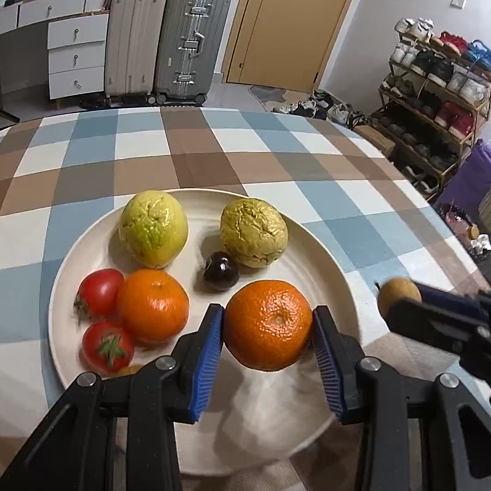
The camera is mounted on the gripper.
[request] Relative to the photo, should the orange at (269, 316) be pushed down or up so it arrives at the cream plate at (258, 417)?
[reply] down
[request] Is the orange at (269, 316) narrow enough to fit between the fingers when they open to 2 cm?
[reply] no
